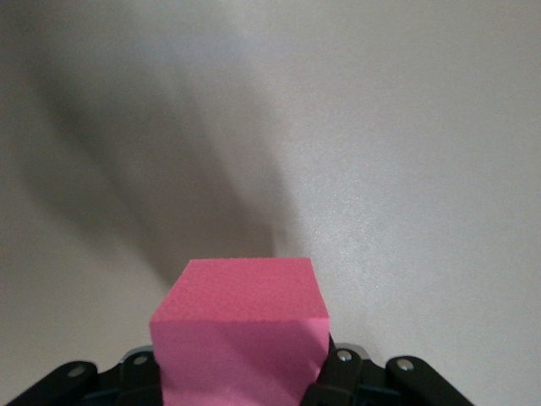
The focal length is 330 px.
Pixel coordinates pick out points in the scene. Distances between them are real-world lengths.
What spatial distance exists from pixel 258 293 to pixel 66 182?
0.148 m

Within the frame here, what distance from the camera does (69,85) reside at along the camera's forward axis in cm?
18.6

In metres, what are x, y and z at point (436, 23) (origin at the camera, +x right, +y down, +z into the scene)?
(0.095, -0.105, 0.187)

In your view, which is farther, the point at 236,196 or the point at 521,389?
the point at 521,389

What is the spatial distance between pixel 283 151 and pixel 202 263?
8.5 centimetres

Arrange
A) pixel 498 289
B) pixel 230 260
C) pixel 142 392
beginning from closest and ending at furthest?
pixel 142 392, pixel 230 260, pixel 498 289

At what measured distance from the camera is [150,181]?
196 mm

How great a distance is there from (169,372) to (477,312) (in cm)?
20.6

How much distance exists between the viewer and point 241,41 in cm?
18.5

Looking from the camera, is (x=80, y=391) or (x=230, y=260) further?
(x=230, y=260)

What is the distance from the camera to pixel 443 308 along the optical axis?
217 mm

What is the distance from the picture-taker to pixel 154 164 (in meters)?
0.195

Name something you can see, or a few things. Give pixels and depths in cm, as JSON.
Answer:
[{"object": "red block", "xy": [241, 334], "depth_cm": 10.3}]

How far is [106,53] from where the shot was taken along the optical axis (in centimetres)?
18.4

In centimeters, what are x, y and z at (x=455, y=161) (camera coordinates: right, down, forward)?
(11.3, -2.6, 20.1)

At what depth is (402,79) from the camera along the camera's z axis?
19.2 cm

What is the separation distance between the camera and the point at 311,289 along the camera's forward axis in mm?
124

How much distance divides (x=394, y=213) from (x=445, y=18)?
0.117 meters
